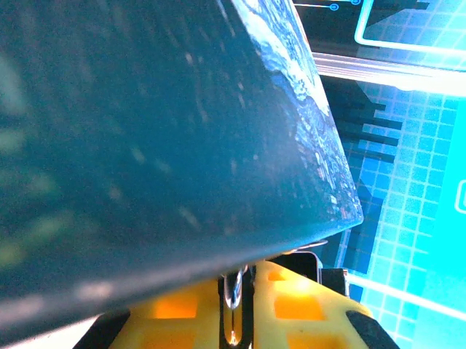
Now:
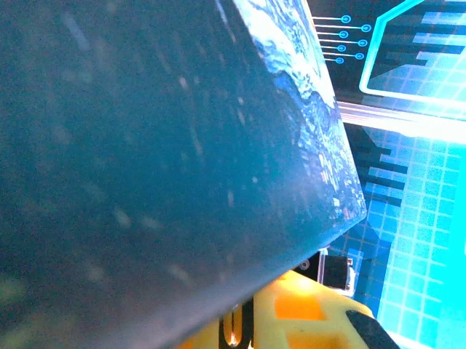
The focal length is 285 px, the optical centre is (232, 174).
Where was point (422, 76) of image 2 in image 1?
[422, 23]
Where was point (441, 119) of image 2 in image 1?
[439, 71]
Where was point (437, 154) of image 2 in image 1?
[432, 108]
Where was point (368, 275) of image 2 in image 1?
[359, 232]
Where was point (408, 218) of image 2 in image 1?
[400, 174]
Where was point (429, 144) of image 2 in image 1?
[425, 98]
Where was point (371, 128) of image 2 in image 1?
[366, 82]
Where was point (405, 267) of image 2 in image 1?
[396, 222]
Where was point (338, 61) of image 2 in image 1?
[333, 8]
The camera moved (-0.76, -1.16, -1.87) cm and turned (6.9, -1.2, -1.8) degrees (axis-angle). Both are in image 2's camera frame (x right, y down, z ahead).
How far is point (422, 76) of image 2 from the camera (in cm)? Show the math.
Match in image 1: (422, 23)
Lens distortion: small
With the camera's turn undone = (422, 23) rotated by (-6.9, 1.2, 1.8) degrees = (424, 69)
Disparity in y = 69 − 76 = -7 px, too small to triangulate
Depth ≈ 59.5 cm
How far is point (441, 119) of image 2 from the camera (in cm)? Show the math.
Match in image 1: (439, 71)
Lens distortion: small
With the camera's turn undone = (439, 71) rotated by (-6.9, 1.2, 1.8) degrees = (444, 114)
Disparity in y = 114 − 119 = -5 px, too small to triangulate
Depth ≈ 67.9 cm
